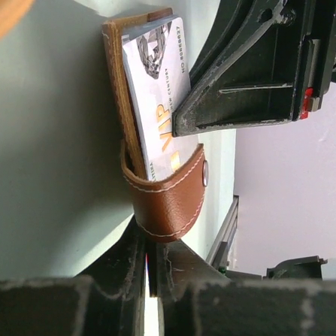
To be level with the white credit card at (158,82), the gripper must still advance 5.7 cm.
